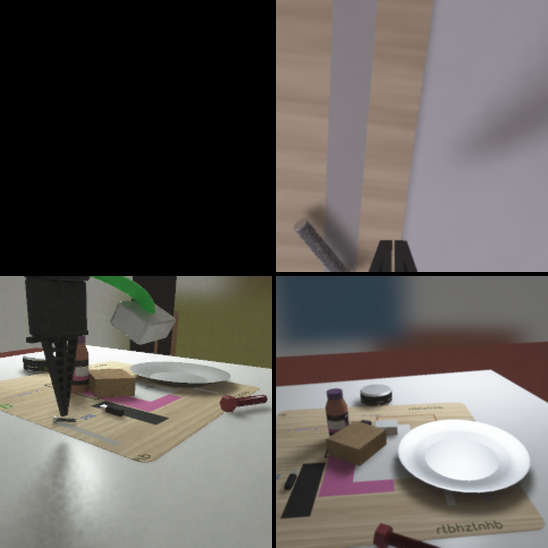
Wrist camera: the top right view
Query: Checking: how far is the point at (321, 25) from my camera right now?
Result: 0.141 metres
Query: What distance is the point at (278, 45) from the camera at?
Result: 0.145 metres
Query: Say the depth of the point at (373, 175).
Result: 0.168 metres
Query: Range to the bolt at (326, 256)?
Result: 0.179 metres
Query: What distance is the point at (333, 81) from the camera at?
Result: 0.150 metres
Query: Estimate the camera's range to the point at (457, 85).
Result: 0.152 metres
